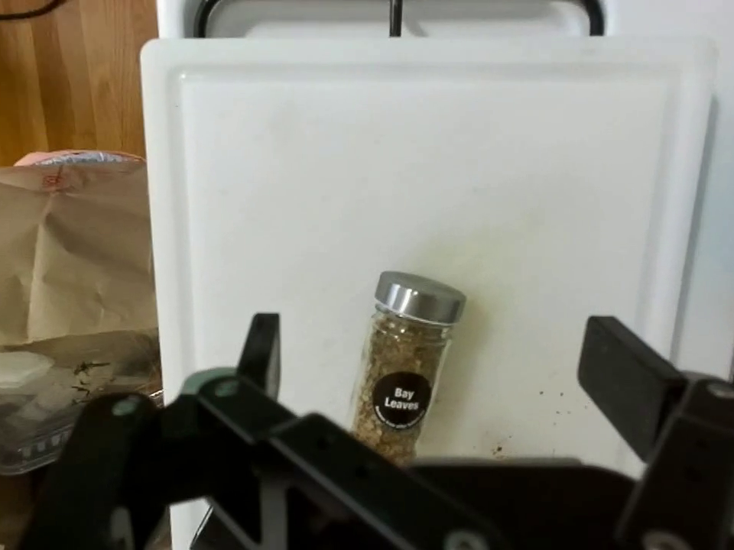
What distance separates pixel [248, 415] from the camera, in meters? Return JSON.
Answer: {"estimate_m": 0.105}
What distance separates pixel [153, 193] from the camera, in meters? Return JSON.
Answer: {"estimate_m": 0.299}
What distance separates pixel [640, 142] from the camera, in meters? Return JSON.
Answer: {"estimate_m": 0.300}
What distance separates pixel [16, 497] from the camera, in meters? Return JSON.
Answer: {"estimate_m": 0.543}
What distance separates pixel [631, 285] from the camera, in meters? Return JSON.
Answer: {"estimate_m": 0.316}
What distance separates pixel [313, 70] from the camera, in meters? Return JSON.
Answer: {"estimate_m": 0.287}
